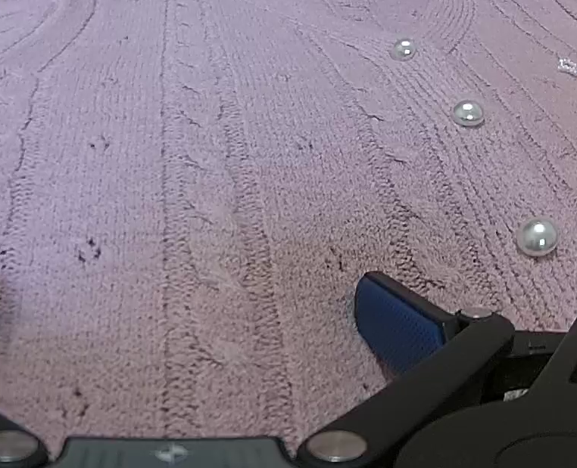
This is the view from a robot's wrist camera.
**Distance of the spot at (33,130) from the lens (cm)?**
18.9 cm

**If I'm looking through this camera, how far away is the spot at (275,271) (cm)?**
15.4 cm

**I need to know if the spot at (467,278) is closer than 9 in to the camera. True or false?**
True

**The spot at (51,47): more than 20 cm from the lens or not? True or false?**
True

